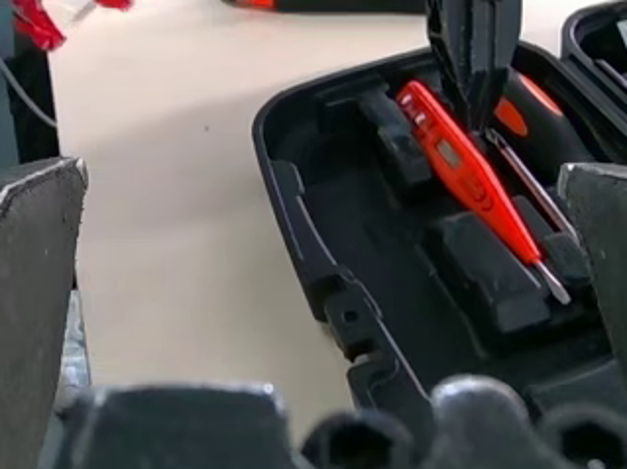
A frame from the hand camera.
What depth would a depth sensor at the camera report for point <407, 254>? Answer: Somewhere near 29.4 cm.
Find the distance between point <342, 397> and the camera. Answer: Point <342, 397> sits about 26.0 cm away.
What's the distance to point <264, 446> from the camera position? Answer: I'd say 5.0 cm.
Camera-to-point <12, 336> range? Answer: That's 7.2 cm.
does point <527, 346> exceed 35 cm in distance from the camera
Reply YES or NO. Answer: NO.
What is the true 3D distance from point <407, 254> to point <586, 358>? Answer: approx 7.2 cm
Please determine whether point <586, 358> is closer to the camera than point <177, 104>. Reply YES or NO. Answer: YES.
